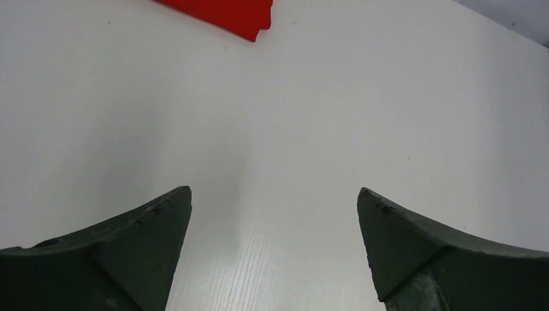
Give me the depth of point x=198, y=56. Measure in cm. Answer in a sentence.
Point x=198, y=56 is at a depth of 34.9 cm.
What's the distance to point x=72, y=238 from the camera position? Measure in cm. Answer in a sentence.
From the lens, point x=72, y=238 is about 8.0 cm away.
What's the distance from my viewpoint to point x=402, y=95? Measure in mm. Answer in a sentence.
Measured from the camera, point x=402, y=95 is 431 mm away.
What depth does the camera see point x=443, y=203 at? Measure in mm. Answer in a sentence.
In this image, the depth of point x=443, y=203 is roughly 401 mm.
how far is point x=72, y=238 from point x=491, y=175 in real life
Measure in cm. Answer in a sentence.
The direct distance between point x=491, y=175 and point x=72, y=238 works out to 54.3 cm.
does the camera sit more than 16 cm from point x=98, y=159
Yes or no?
yes
